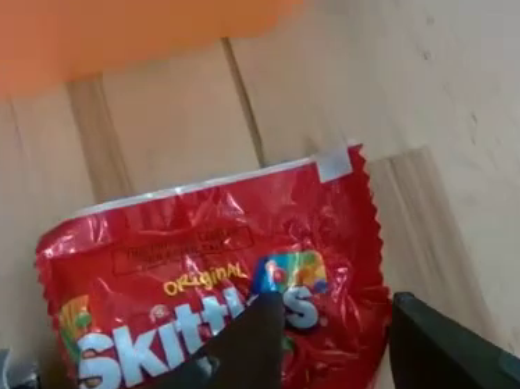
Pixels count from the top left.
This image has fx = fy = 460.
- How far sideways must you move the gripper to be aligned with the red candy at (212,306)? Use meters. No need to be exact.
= 0.03 left
